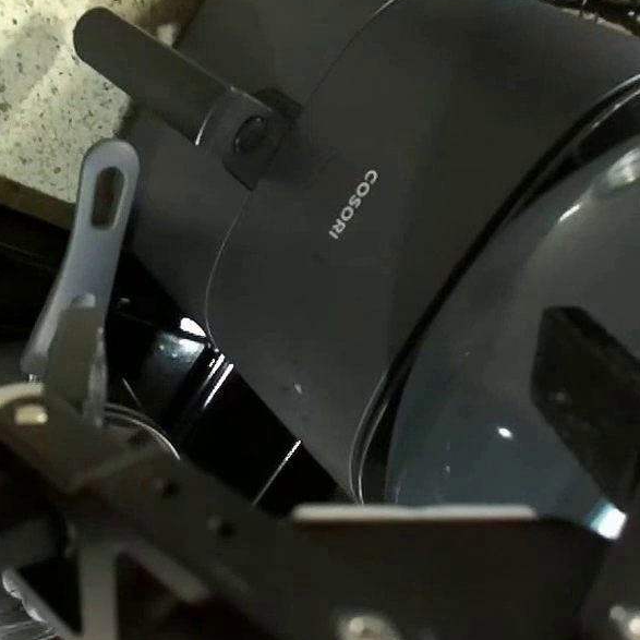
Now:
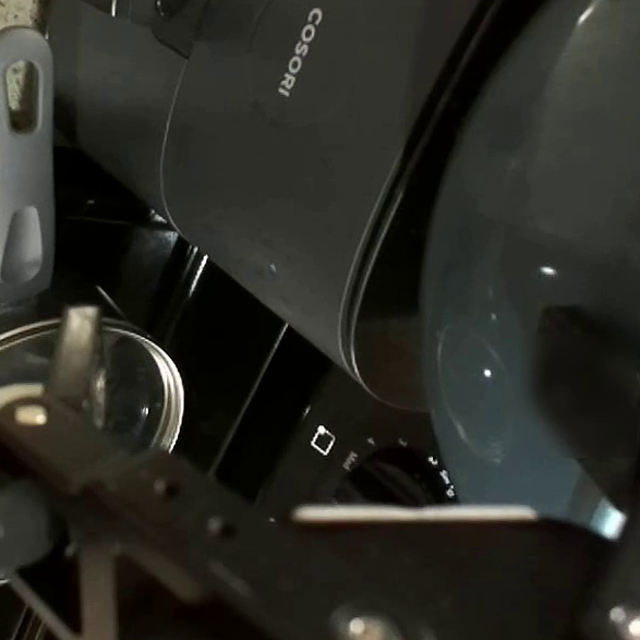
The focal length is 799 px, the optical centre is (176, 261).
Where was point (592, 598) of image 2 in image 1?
on the gripper
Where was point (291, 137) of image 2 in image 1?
[334, 274]
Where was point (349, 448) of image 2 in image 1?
hidden
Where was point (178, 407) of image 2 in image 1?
hidden
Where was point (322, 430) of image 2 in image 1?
hidden
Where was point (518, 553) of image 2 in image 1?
on the gripper
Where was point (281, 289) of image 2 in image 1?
[302, 408]
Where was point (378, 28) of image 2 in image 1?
[425, 196]
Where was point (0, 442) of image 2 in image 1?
on the gripper
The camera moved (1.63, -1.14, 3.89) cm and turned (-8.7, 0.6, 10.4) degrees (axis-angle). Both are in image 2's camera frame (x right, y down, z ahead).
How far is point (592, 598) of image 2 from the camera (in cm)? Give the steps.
Same point in image 1: it moves with the camera, so can't triangulate
Depth by eye ≈ 7.6 cm
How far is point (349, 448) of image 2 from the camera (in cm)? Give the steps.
Same point in image 1: hidden, so can't triangulate
Depth by eye ≈ 45.9 cm
